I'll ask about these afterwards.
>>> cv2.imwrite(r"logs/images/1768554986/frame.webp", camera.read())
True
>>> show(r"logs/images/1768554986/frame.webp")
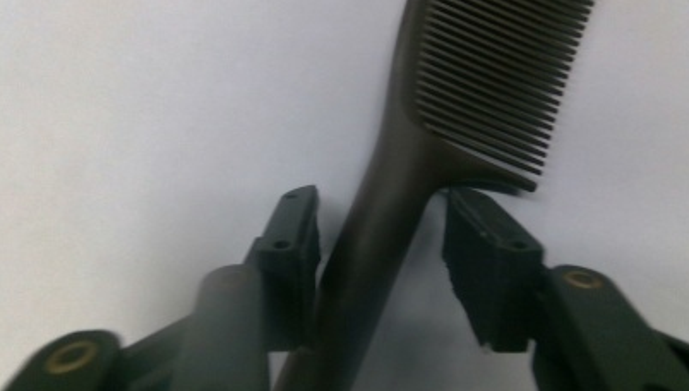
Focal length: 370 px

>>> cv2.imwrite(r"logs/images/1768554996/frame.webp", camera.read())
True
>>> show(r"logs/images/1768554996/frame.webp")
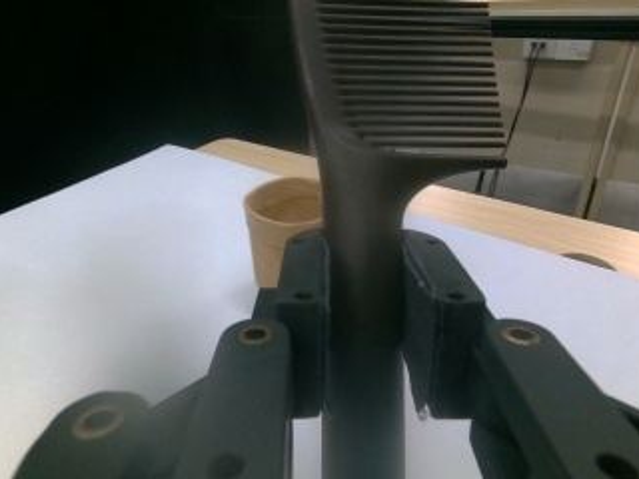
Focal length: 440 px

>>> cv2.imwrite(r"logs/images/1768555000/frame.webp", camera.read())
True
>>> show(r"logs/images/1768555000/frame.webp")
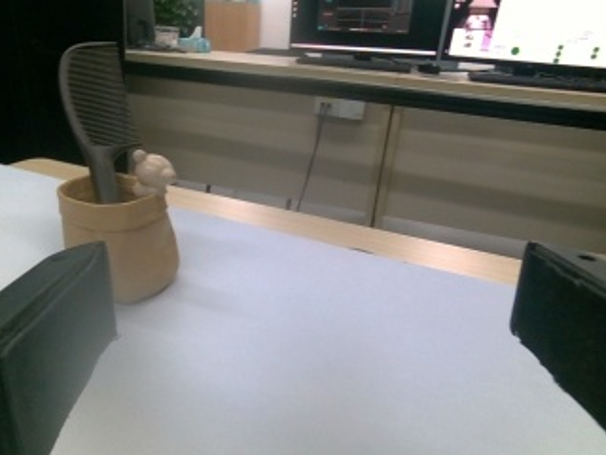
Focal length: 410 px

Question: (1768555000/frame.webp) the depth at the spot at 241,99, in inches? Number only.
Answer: 60.4

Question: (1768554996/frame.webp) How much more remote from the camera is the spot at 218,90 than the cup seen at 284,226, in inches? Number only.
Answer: 50.6

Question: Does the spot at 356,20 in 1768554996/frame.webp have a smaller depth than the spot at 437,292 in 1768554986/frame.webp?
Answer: Yes.

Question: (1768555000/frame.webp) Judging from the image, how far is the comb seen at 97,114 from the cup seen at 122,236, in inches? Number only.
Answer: 4.6

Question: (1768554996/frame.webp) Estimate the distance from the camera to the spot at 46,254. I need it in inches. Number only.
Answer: 16.4

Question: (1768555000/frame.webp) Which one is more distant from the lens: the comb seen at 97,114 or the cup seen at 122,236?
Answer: comb

